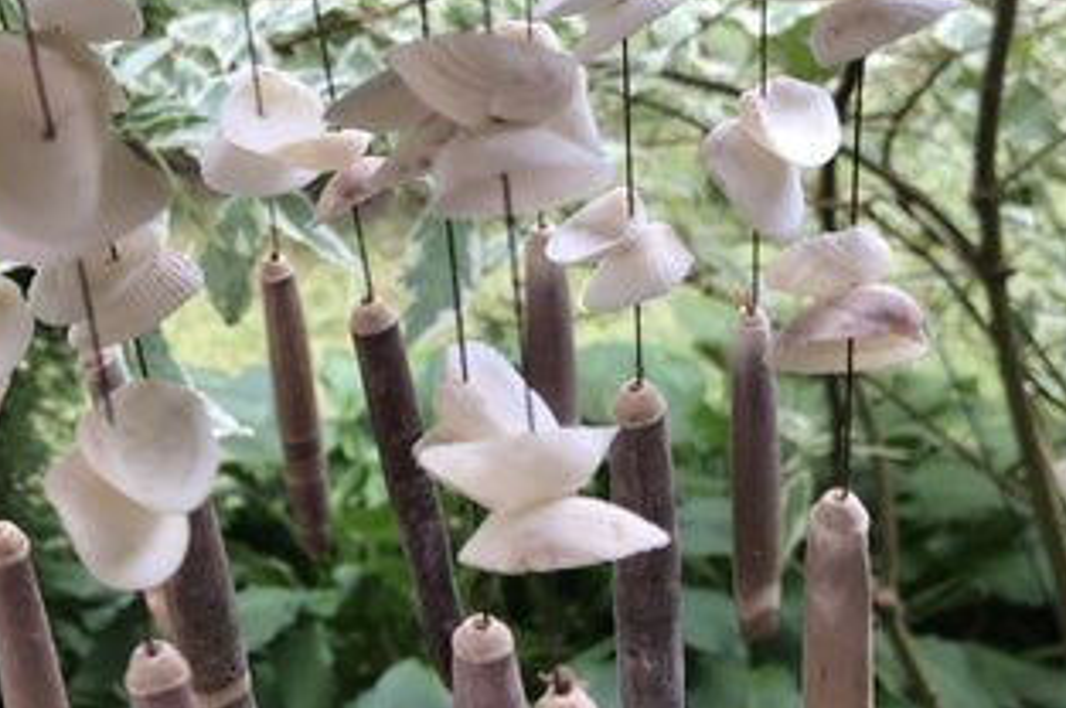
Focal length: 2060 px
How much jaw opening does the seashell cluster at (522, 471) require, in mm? approx. 43 mm
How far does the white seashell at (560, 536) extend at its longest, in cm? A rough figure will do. approx. 3 cm
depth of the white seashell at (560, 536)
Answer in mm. approx. 353 mm
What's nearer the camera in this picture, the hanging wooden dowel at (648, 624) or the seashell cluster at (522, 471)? the seashell cluster
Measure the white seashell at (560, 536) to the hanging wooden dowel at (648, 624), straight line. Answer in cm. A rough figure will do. approx. 7 cm
